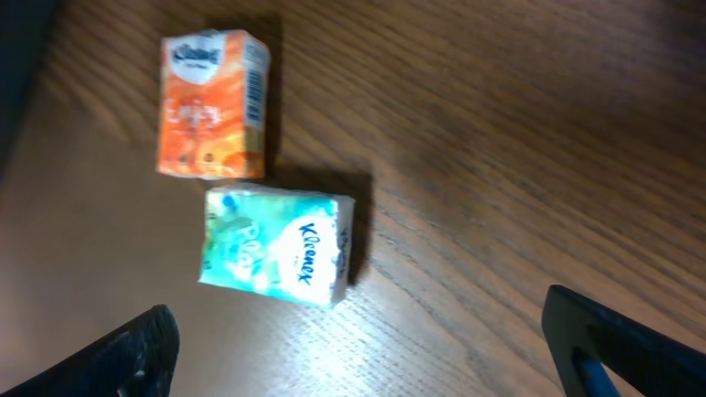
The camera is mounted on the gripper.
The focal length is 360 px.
If the photo were a map with north at the top, would the crinkled packet at [214, 61] be south of the green packet at [278, 229]? No
Imagine arms parked at each side of the frame. Which arm, right or left, would need to stretch more to reach the crinkled packet at [214, 61]? Right
